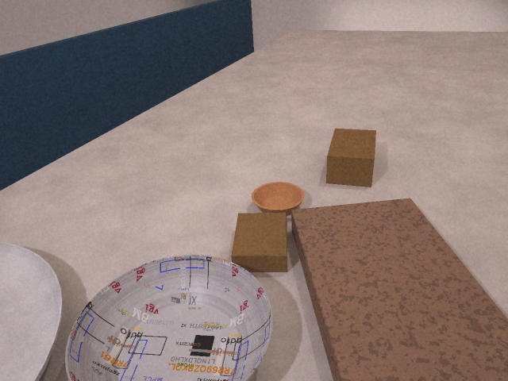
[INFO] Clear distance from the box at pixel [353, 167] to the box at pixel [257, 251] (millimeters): 98
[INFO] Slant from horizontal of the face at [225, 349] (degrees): 0
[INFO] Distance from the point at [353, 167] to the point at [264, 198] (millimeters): 106
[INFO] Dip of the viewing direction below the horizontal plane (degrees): 31
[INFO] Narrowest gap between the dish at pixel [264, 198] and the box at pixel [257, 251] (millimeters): 10
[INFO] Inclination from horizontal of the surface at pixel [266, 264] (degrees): 90
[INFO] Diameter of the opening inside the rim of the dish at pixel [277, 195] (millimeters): 51
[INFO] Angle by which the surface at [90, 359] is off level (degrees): 50
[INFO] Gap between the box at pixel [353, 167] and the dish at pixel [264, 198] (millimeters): 46
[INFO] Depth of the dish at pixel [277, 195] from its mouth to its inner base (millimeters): 13
